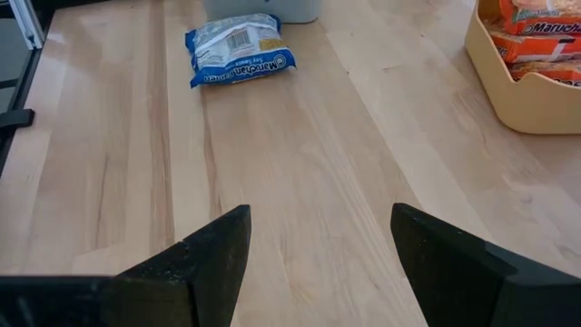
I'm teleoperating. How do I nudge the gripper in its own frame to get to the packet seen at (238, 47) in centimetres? left 7.7 cm, up 6.4 cm, forward 29.3 cm
